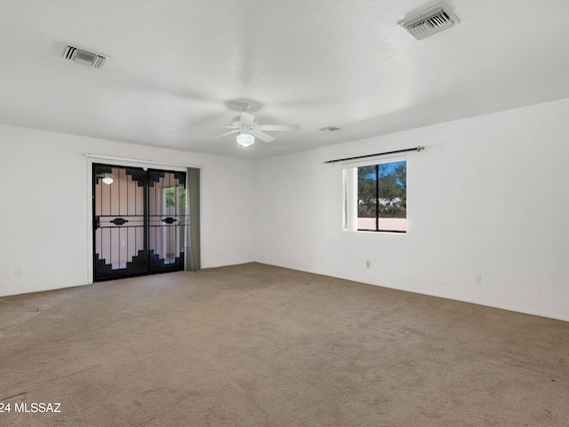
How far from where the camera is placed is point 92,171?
18.9 feet

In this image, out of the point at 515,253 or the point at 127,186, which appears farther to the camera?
the point at 127,186

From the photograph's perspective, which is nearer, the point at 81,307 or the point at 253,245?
the point at 81,307

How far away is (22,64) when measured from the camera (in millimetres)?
2838

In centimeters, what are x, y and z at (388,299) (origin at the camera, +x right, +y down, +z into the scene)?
(154, 127, 450)

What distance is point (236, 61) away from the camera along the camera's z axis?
107 inches

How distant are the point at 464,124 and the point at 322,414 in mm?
4205

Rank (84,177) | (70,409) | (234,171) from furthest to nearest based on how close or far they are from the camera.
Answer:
(234,171) > (84,177) > (70,409)

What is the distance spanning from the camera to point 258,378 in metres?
2.41

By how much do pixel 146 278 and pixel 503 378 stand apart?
227 inches

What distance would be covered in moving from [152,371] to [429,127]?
4745mm

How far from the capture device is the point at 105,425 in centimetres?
191

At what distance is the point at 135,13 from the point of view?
2094mm

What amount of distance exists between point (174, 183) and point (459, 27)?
5.96 metres

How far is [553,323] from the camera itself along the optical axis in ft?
11.3

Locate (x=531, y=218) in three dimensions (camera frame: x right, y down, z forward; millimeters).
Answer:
(3127, 57, 3786)

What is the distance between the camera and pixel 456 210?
4.44 m

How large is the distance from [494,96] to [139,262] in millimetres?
6512

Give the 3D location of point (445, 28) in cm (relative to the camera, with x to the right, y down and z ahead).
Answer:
(117, -134, 219)

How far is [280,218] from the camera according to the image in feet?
23.8

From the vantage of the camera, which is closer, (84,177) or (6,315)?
(6,315)

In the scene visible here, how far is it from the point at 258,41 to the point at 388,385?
9.16 ft

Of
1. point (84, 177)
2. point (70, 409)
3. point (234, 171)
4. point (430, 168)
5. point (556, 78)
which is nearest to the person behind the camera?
point (70, 409)
